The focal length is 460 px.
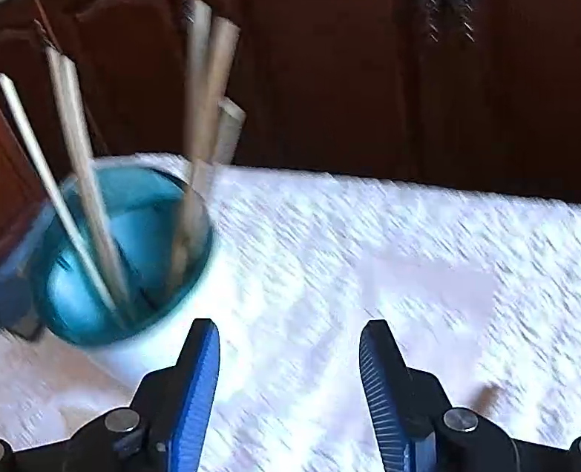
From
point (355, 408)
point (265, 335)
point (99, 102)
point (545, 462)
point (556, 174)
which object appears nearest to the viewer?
point (545, 462)

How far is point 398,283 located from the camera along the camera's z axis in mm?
322

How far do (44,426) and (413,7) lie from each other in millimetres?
676

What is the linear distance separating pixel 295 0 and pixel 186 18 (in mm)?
210

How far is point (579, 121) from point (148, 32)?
776 millimetres

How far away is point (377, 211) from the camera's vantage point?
337 millimetres

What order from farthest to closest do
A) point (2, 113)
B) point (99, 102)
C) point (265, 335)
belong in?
point (2, 113), point (99, 102), point (265, 335)

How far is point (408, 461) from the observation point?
7.4cm

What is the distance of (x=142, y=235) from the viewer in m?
0.299

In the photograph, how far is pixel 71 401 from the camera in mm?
321

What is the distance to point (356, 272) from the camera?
0.337 metres

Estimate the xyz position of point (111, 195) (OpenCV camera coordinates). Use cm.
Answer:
(-12.1, -2.7, 29.3)

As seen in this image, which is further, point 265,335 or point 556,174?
point 556,174

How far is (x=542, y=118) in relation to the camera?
0.630 metres

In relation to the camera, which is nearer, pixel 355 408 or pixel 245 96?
pixel 355 408

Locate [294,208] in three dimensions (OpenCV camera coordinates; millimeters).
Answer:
(4, -22, 363)

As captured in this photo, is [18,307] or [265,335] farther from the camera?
[265,335]

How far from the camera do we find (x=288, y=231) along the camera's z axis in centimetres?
36.2

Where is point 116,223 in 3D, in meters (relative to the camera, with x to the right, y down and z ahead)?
(-0.119, -0.008, 0.299)

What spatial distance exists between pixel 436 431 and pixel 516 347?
23.5cm

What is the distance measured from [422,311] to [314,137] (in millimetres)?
576

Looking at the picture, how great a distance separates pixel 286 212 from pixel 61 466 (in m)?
0.308

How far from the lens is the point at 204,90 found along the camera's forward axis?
0.717ft
